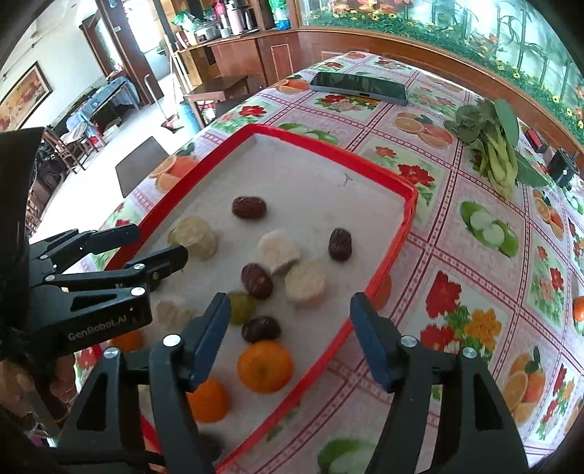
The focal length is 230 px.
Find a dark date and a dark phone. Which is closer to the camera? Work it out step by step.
Dark date: at (258, 283), depth ≈ 15.7 cm
Dark phone: at (364, 86), depth ≈ 29.3 cm
Compare the depths: 15.7 < 29.3
Closer: dark date
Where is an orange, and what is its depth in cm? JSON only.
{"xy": [264, 366], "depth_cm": 11.7}
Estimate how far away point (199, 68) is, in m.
1.377
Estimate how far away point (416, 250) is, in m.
0.168
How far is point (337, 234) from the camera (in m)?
0.167
